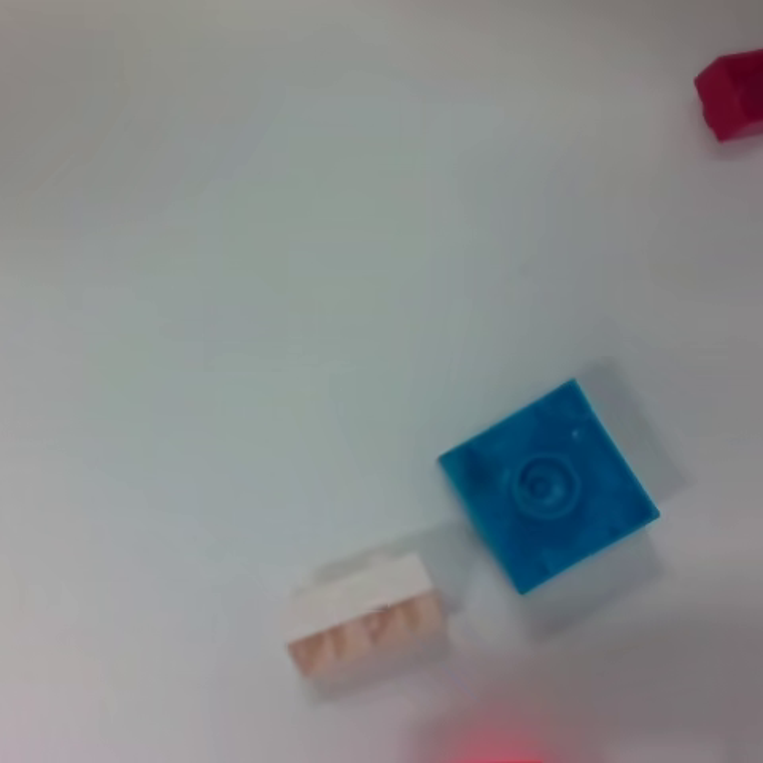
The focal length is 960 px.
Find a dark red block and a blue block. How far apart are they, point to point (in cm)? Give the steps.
Dark red block: at (747, 88), depth ~ 19.6 cm
Blue block: at (546, 484), depth ~ 18.9 cm
Gap in the image plane ~ 9.0 cm
Depth gap = 19.6 - 18.9 = 0.7 cm
Straight-line distance = sqrt(gap in the image plane**2 + depth gap**2) = sqrt(9.0**2 + 0.7**2) = 9.0 cm
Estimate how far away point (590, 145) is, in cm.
20.8
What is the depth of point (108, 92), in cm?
21.6
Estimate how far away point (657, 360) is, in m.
0.199
